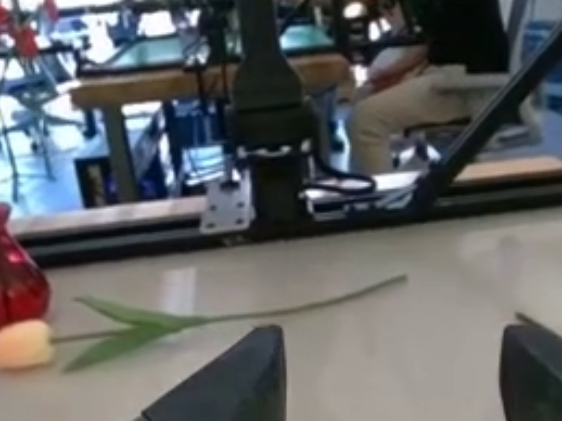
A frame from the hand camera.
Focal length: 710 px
Pixel (265,324) further away than pixel (163,419)? Answer: Yes.
Find the distance between pixel (456,174) and the camera. Round it. Answer: 73 cm.
How far is it from pixel (163,419) over to pixel (196,326)? Round it. Answer: 51 cm.
Measure pixel (456,174) to pixel (250,220), straight line. Round it. Answer: 22 cm.
Report the point-to-point distance between pixel (265,324) and pixel (57,396). Round it. Answer: 16 cm.
Pixel (250,220) closer than pixel (196,326)? Answer: No.
